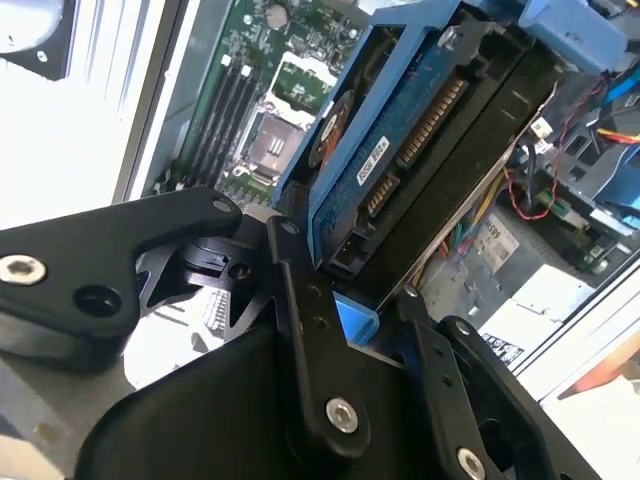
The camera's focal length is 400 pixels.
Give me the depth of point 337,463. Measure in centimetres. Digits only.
6.0

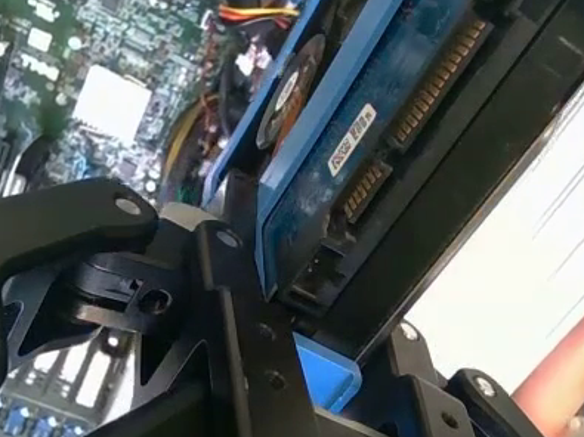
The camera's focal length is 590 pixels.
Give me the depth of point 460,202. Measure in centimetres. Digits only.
10.3

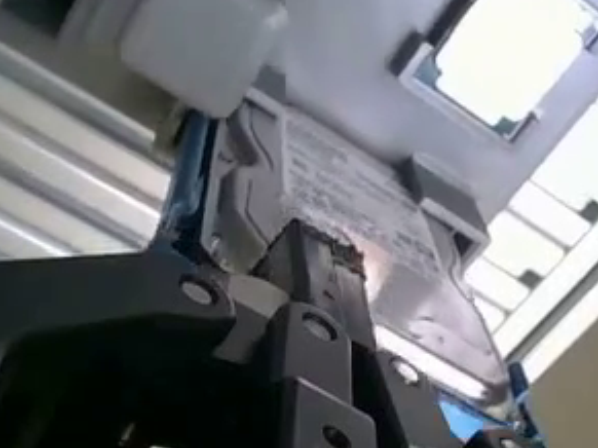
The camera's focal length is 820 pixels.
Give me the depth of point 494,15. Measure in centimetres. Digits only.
30.5

